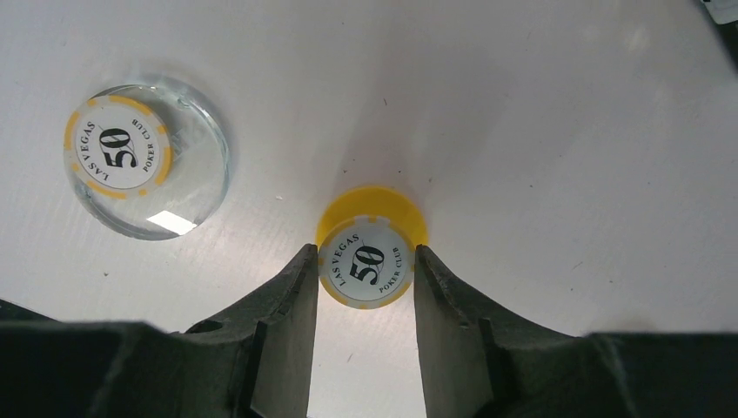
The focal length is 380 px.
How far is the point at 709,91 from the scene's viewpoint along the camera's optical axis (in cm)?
16.3

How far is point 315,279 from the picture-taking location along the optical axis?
0.374 feet

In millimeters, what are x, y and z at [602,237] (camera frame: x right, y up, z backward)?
(109, -13, -177)

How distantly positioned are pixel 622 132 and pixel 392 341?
143mm

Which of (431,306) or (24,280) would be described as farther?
(24,280)

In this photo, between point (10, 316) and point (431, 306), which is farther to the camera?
point (10, 316)

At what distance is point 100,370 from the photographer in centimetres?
3.1

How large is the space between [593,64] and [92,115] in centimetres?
20.3

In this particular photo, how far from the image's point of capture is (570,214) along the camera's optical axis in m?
0.173

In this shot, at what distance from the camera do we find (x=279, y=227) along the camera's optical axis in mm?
168

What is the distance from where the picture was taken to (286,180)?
16.3 centimetres

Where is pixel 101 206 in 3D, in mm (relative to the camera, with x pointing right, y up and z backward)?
(-115, 1, -158)

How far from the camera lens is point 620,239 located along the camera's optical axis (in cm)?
17.7

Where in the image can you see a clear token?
[144, 160]

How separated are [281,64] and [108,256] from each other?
4.55 inches

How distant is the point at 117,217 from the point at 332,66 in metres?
0.112

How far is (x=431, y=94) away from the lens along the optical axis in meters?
0.158

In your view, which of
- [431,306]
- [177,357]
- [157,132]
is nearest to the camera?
[177,357]
